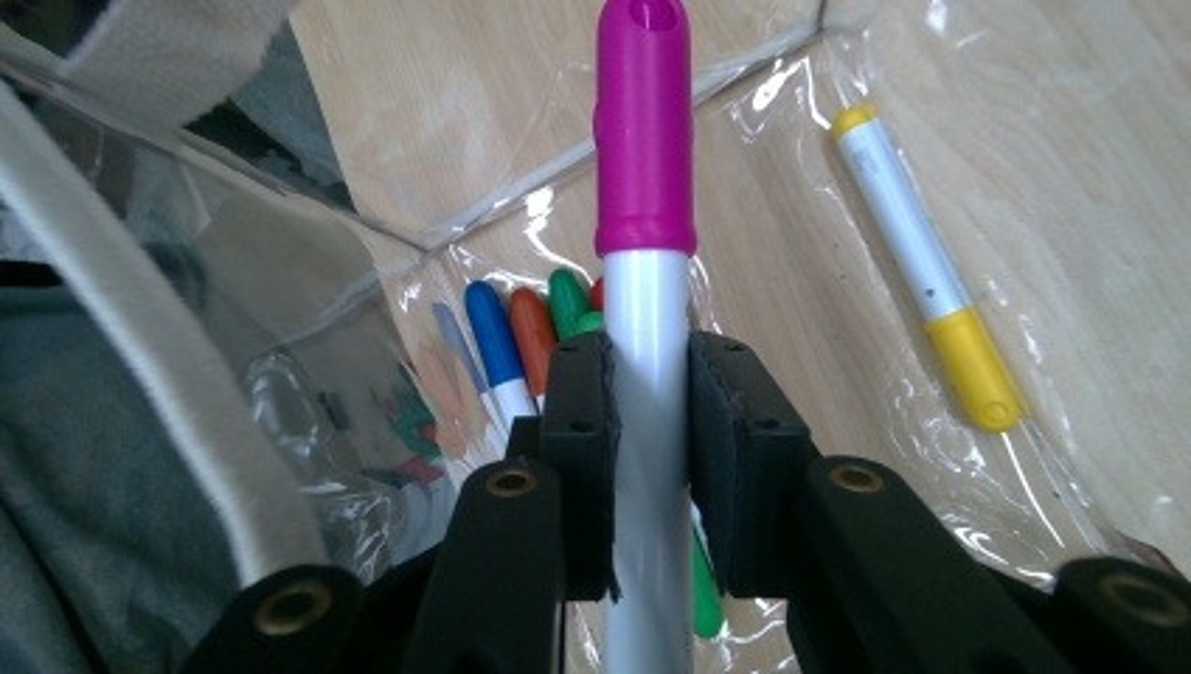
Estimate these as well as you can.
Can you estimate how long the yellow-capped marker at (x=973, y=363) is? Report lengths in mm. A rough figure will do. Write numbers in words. one hundred thirty-four millimetres
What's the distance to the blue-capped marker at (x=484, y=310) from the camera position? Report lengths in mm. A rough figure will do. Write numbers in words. two hundred fifty-eight millimetres
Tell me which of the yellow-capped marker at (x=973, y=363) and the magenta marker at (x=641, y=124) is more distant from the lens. the yellow-capped marker
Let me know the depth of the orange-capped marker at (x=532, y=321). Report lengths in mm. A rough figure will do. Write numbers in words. two hundred fifty-five millimetres
